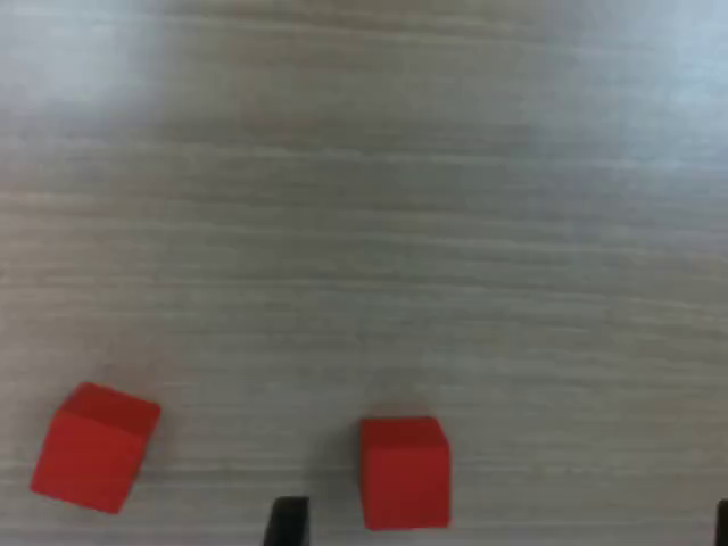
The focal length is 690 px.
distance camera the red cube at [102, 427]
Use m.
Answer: 0.196 metres.
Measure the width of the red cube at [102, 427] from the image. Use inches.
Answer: Somewhere near 1.0 inches.
